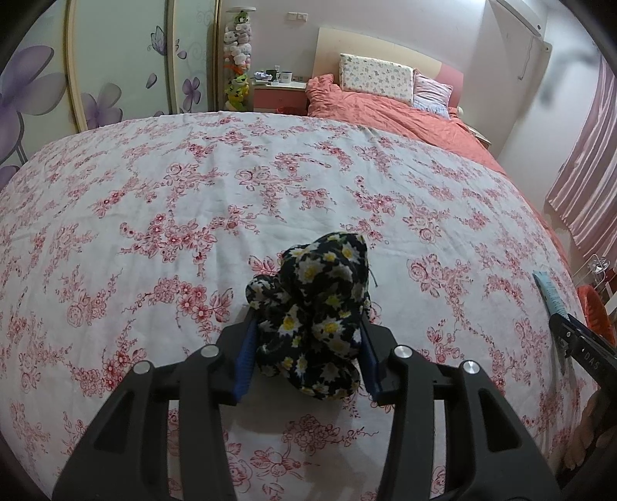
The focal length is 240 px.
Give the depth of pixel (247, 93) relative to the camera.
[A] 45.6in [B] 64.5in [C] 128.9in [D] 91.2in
B

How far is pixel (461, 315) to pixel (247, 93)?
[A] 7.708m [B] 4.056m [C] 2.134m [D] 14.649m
C

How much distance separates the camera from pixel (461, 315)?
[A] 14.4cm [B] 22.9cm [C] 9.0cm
A

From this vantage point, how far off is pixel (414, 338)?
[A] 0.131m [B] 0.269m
A

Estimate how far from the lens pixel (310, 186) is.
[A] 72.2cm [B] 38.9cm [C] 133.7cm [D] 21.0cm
D

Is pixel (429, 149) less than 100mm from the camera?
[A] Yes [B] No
B

